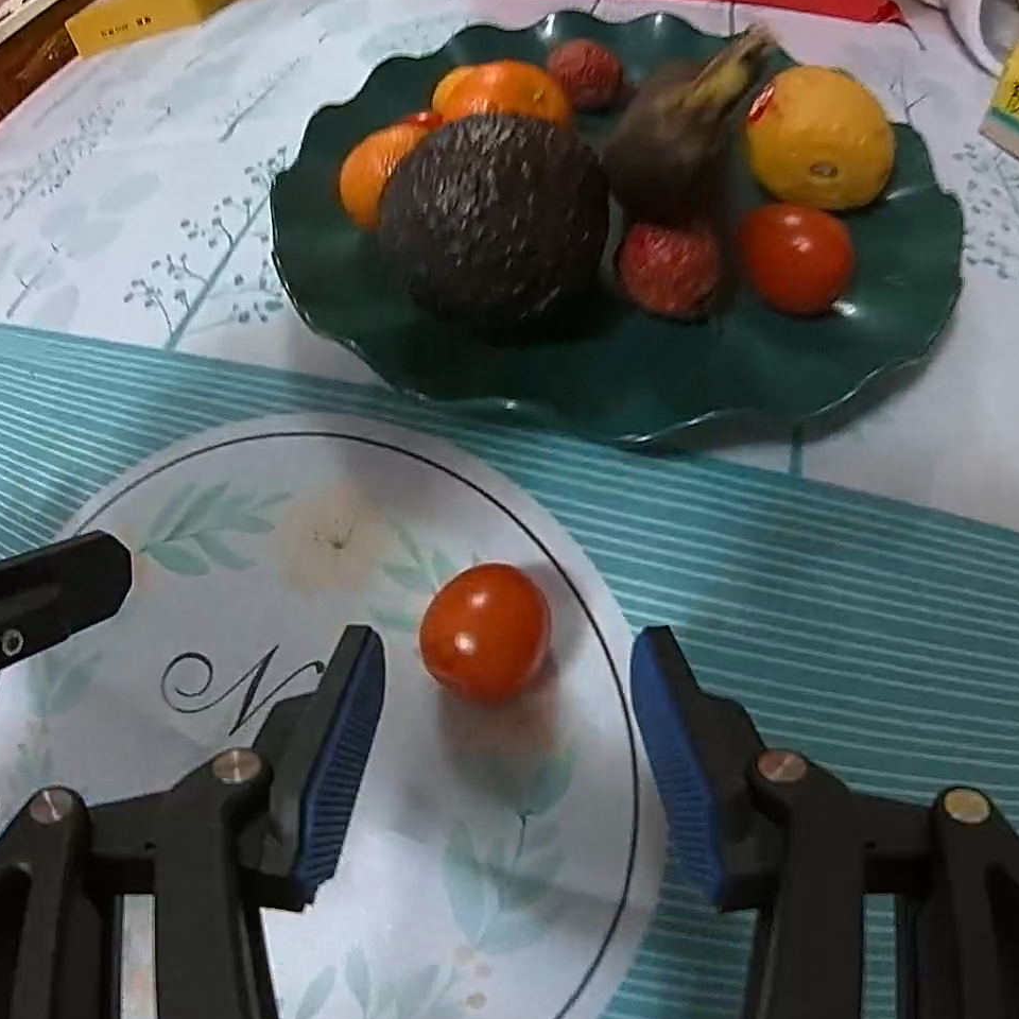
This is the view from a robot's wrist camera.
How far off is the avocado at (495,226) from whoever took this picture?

146 mm

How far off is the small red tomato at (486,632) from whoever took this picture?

126 mm

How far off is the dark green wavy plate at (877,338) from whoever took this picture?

156 mm

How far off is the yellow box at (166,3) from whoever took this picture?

398 mm

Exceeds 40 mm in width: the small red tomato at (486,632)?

No

